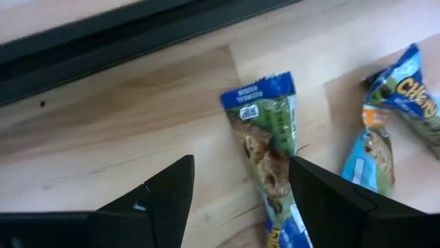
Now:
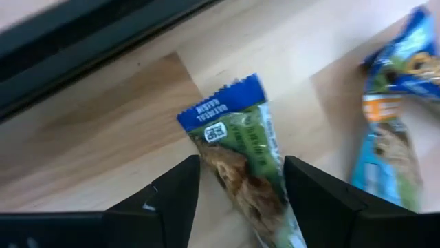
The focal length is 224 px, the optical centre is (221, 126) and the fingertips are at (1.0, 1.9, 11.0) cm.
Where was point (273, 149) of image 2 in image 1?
[293, 132]
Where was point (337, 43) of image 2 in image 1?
[348, 60]
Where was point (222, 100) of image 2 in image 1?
[260, 87]
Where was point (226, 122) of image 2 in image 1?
[259, 106]
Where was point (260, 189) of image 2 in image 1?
[278, 161]
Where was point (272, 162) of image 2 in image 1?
[291, 141]
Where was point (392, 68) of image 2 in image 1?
[387, 87]
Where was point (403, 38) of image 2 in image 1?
[399, 66]
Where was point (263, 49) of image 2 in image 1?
[293, 55]
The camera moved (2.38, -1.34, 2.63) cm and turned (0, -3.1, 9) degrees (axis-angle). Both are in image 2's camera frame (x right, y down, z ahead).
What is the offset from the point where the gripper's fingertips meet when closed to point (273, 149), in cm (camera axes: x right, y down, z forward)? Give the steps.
Same point in image 1: (293, 132)
Lens distortion: small
Without the rotation = (293, 132) rotated by (0, 3.1, -9) degrees = (307, 120)
Parallax in x = 307 - 273 = 34 px
Pixels from centre = 307 - 221 = 86 px
Depth = (focal length * move right - pixels from centre * move ahead) / parallax = (224 * 2.38 - 86 * 2.63) / 34 = (533.12 - 226.18) / 34 = 306.94 / 34 = 9.0 cm
Right of the camera = (x - centre x) * depth / focal length = (273 - 221) * 9.0 / 224 = 2.1 cm
Down from the camera = (y - centre y) * depth / focal length = (149 - 126) * 9.0 / 224 = 0.9 cm
Offset = (right, down, depth) - fingertips = (2.1, 0.9, 9.0) - (1.0, 1.9, 11.0) = (1.1, -1.0, -2.0) cm
Between the fingers? maybe
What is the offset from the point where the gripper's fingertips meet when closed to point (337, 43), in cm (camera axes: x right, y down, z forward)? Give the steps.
Same point in image 1: (348, 60)
Lens distortion: small
Without the rotation = (348, 60) rotated by (0, 3.1, -9) degrees = (352, 37)
Parallax in x = 352 - 337 = 15 px
Pixels from centre = 352 - 221 = 131 px
Depth = (focal length * move right - pixels from centre * move ahead) / parallax = (224 * 2.38 - 131 * 2.63) / 15 = (533.12 - 344.53) / 15 = 188.59 / 15 = 12.6 cm
Right of the camera = (x - centre x) * depth / focal length = (337 - 221) * 12.6 / 224 = 6.5 cm
Down from the camera = (y - centre y) * depth / focal length = (43 - 126) * 12.6 / 224 = -4.7 cm
Offset = (right, down, depth) - fingertips = (6.5, -4.7, 12.6) - (1.0, 1.9, 11.0) = (5.5, -6.6, 1.6) cm
Between the fingers? no
